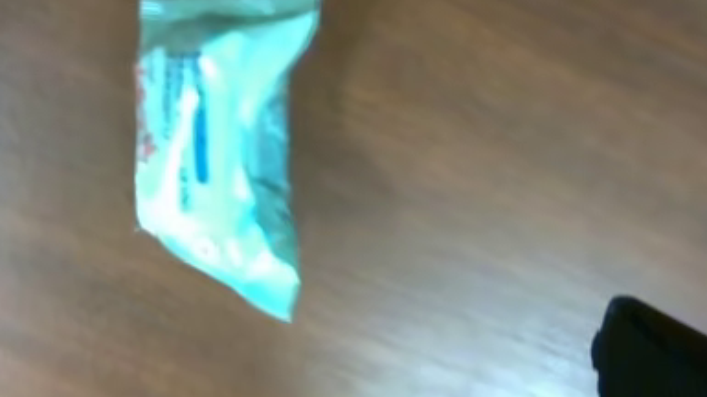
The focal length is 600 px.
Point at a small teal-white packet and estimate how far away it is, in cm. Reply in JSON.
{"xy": [224, 39], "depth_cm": 20.7}
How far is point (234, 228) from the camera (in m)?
0.227
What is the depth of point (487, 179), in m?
0.276
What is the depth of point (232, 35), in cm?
20.6
